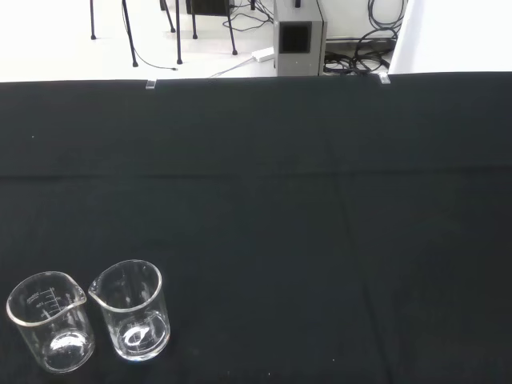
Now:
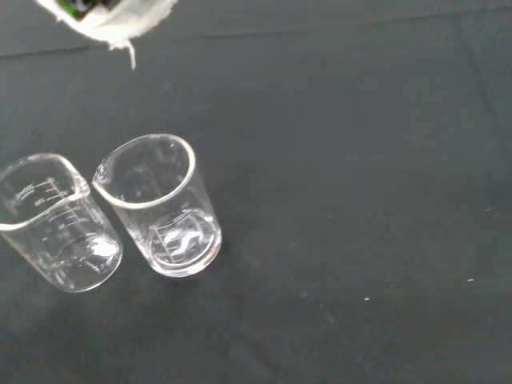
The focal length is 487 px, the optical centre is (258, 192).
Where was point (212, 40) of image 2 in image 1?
[163, 178]
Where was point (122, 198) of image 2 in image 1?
[108, 303]
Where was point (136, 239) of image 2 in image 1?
[112, 333]
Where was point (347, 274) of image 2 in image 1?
[257, 358]
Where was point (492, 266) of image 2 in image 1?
[348, 352]
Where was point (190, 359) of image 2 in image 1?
out of view
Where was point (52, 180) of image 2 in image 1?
[52, 289]
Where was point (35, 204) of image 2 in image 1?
[37, 306]
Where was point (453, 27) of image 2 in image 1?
[332, 183]
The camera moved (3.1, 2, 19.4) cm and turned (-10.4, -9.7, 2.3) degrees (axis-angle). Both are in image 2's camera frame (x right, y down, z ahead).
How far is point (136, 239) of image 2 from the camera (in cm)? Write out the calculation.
In image 1: (112, 333)
Lens distortion: small
Without the rotation = (112, 333) rotated by (10.4, 9.7, -2.3) degrees = (206, 241)
Parallax in x = 206 - 136 = 70 px
Pixels from centre = 206 - 258 = -52 px
Depth = (focal length * move right - pixels from centre * move ahead) / parallax = (487 * 3.1 - (-52) * 19.4) / 70 = (1509.7 - (-1008.8)) / 70 = 2518.5 / 70 = 36.0 cm
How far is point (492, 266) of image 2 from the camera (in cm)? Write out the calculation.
In image 1: (348, 352)
Lens distortion: small
Without the rotation = (348, 352) rotated by (10.4, 9.7, -2.3) degrees = (436, 258)
Parallax in x = 436 - 492 = -56 px
Pixels from centre = 436 - 258 = 178 px
Depth = (focal length * move right - pixels from centre * move ahead) / parallax = (487 * 3.1 - 178 * 19.4) / (-56) = (1509.7 - 3453.2) / (-56) = -1943.5 / (-56) = 34.7 cm
